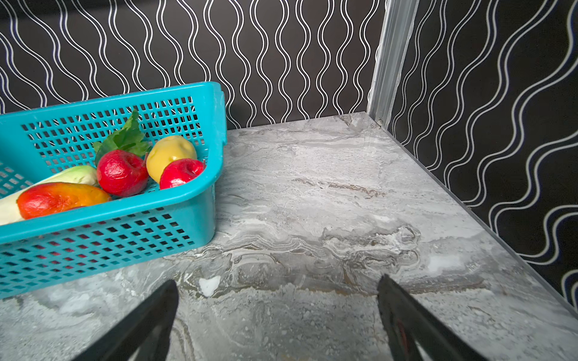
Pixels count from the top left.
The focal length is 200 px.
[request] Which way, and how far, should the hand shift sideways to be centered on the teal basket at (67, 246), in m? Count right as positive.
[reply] -0.167
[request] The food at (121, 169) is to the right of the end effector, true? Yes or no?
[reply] No.
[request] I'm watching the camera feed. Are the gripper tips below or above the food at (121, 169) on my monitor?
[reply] Below.
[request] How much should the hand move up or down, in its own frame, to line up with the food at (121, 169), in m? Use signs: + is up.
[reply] -0.025
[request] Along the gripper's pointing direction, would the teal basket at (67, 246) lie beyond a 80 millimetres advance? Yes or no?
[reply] No.
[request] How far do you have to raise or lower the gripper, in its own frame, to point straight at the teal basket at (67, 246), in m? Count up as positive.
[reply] -0.033
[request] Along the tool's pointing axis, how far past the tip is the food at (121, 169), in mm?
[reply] 178
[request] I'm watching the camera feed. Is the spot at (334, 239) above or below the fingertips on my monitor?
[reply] Above.
